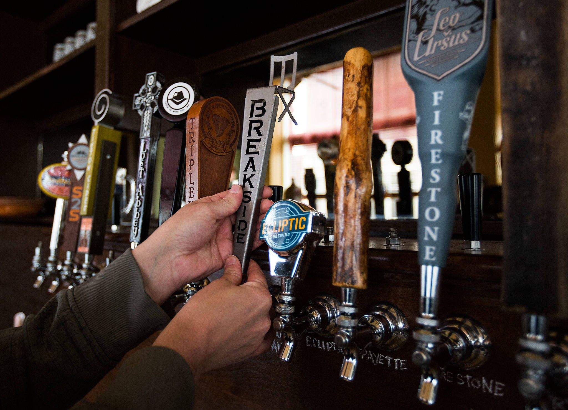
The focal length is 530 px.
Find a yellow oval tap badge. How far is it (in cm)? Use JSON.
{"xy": [55, 180], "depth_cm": 108.1}
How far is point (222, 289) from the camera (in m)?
0.581
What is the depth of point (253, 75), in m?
1.185
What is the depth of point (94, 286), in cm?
64.8
